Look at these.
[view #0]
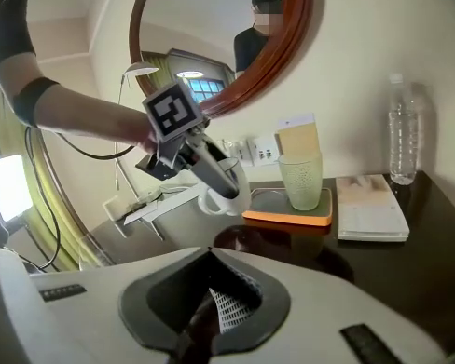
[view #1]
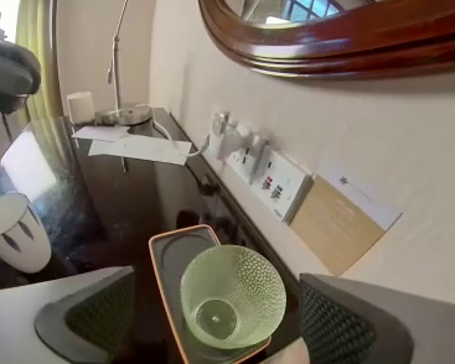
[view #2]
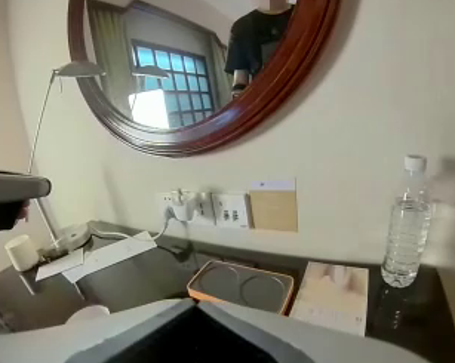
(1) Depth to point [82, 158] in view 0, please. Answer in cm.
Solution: 80.0 cm
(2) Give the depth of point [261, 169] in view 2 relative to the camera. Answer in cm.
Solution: 46.5 cm
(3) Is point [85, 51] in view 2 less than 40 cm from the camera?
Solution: no
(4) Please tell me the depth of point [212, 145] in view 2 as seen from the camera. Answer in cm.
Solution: 47.2 cm
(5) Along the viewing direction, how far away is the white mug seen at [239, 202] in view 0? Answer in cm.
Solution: 23.9 cm
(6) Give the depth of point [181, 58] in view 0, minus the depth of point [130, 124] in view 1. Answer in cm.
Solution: -16.0 cm
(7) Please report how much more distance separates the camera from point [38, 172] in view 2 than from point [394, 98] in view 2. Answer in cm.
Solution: 76.6 cm
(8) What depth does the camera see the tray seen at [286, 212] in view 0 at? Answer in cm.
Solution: 26.3 cm
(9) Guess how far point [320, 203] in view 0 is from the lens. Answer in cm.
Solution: 25.1 cm
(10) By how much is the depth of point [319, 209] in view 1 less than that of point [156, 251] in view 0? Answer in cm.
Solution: 6.2 cm
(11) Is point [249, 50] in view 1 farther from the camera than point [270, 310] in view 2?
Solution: no
